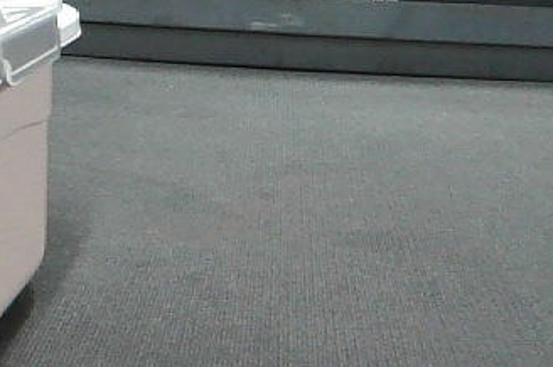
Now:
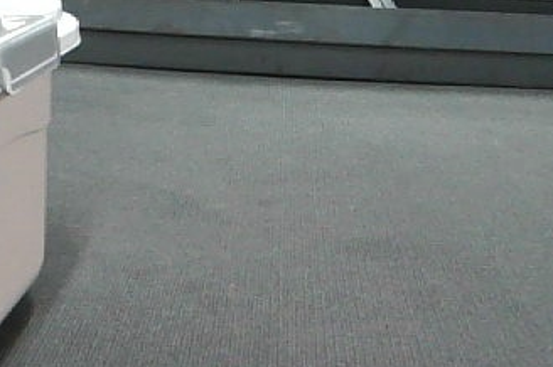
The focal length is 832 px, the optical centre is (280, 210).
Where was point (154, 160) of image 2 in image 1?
[154, 153]
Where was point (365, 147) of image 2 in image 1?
[365, 139]
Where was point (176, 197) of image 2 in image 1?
[176, 190]
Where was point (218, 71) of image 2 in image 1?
[218, 64]
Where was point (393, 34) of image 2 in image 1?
[394, 27]
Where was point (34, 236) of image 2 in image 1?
[35, 228]
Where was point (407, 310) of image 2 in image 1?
[407, 302]
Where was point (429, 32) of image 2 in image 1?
[430, 25]
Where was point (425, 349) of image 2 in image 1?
[426, 341]
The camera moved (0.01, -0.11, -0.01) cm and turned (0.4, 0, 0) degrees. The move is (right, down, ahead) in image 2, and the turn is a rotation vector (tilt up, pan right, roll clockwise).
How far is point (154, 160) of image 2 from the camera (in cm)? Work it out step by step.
Same point in image 1: (154, 153)
Lens distortion: small
Corrected for the turn = (154, 153) rotated by (-0.4, 0, 0) degrees = (154, 159)
Disparity in y = 159 - 160 = -1 px, too small to triangulate
Estimated depth: about 69.2 cm
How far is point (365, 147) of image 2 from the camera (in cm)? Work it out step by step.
Same point in image 1: (365, 139)
Lens distortion: small
Corrected for the turn = (365, 139) rotated by (-0.4, 0, 0) degrees = (365, 145)
Disparity in y = 145 - 147 = -2 px, too small to triangulate
Estimated depth: about 74.9 cm
